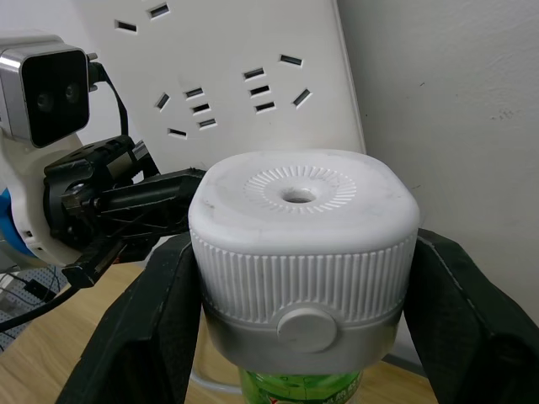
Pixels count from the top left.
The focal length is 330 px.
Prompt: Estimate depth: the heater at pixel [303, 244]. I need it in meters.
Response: 0.065

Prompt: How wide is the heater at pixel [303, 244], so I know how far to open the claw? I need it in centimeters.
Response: 4.8

